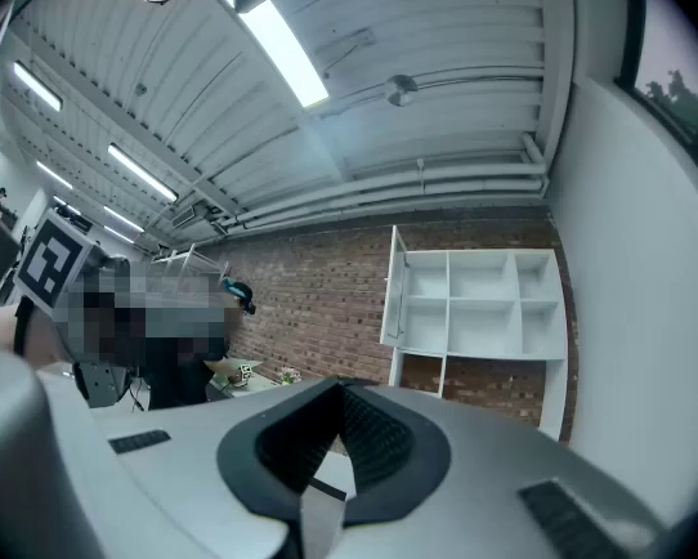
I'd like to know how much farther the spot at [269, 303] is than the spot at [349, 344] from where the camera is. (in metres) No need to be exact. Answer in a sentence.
Compared with the spot at [349, 344], the spot at [269, 303] is farther from the lens by 0.5 m.
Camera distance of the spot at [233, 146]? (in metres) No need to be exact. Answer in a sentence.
From the lens, the spot at [233, 146] is about 1.7 m away.
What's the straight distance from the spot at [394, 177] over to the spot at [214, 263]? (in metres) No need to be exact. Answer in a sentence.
The distance from the spot at [394, 177] to the spot at [214, 263] is 2.8 m.
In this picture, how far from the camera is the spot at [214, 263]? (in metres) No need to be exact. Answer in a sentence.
The spot at [214, 263] sits 2.7 m from the camera.
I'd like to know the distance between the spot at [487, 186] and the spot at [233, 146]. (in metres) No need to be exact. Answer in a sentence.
The actual distance between the spot at [487, 186] and the spot at [233, 146] is close to 2.5 m.
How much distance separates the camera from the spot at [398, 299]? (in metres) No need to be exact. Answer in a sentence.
The camera is separated from the spot at [398, 299] by 1.1 m.
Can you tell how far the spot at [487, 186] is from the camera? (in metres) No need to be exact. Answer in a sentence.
From where the picture was taken, the spot at [487, 186] is about 1.3 m away.
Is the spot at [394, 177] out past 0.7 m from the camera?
Yes.
